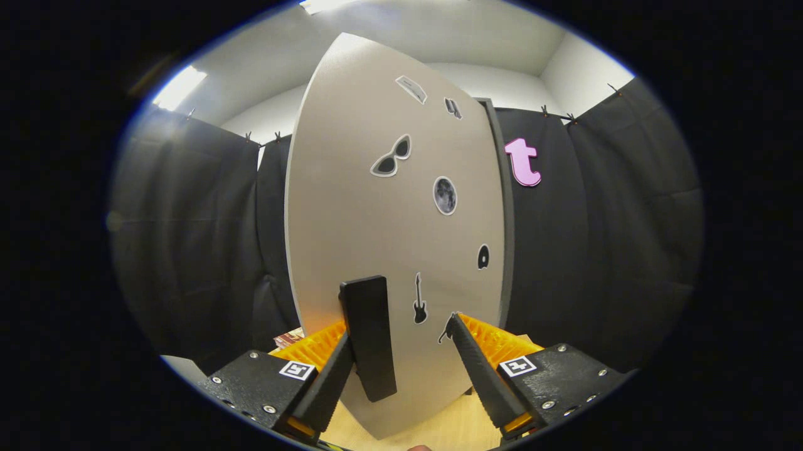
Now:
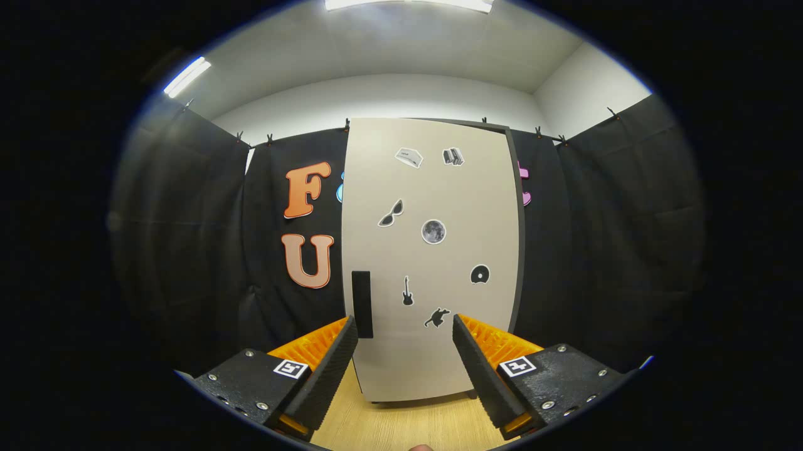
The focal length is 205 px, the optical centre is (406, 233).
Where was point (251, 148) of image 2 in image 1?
[261, 146]
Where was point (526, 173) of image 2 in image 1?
[533, 151]
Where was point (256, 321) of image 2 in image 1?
[270, 309]
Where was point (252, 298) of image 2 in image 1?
[266, 287]
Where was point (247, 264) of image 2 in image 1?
[262, 254]
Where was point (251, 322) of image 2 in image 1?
[265, 310]
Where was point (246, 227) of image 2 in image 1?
[261, 220]
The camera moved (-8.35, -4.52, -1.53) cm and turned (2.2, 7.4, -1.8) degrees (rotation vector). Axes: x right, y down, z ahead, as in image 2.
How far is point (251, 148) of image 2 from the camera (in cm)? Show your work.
Match in image 1: (261, 146)
Lens distortion: too large to triangulate
Depth ~ 92.0 cm
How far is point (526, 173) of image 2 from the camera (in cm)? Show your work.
Match in image 1: (533, 151)
Lens distortion: too large to triangulate
Depth ~ 91.4 cm
